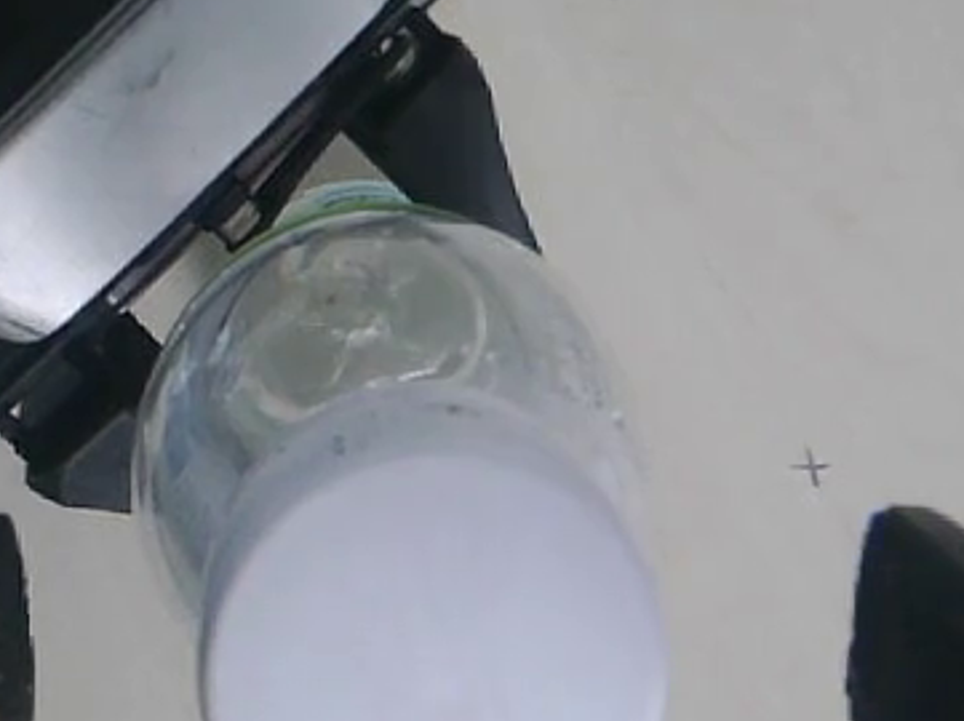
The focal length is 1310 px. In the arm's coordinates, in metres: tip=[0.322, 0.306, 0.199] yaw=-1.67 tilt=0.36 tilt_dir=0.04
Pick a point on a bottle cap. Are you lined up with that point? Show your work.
Bottle cap: pixel (431, 679)
Where the gripper would land: (449, 615)
Offset right in the picture ≈ -0.001 m
Offset up in the picture ≈ -0.003 m
Picture right, in the arm's axes = (cos(yaw), sin(yaw)) = (cos(-1.67), sin(-1.67)) = (-0.099, -0.995)
Picture up, in the arm's axes = (-sin(yaw), cos(yaw)) = (0.995, -0.099)
Move = offset right × picture right + offset up × picture up = -0.001 × (-0.099, -0.995) + (-0.003) × (0.995, -0.099) = (-0.003, 0.001) m
Goal = tip + move = (0.322, 0.306) + (-0.003, 0.001) = (0.319, 0.307) m
Length of the move = √((-0.003)² + 0.001²) = 0.003 m
Lined up (within 0.02 m)? 0.003 < 0.02, so yes
